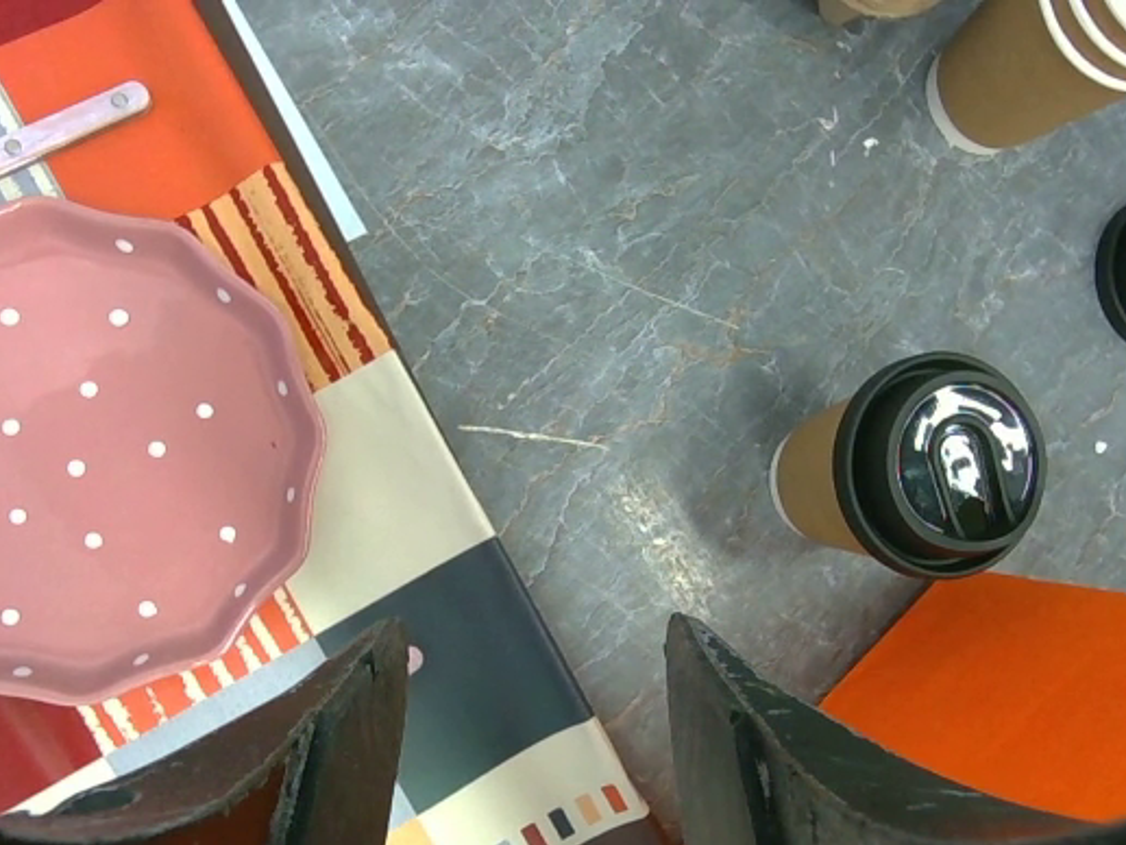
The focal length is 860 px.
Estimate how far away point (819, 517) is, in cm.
36.4
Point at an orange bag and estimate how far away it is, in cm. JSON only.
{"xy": [1035, 697], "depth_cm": 31.8}
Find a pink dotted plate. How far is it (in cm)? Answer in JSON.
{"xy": [64, 445], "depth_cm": 34.2}
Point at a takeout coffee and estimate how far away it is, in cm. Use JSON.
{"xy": [937, 464], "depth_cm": 31.7}
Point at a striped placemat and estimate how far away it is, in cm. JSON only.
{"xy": [406, 510], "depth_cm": 37.6}
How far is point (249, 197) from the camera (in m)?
0.361
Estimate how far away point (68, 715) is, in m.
0.347
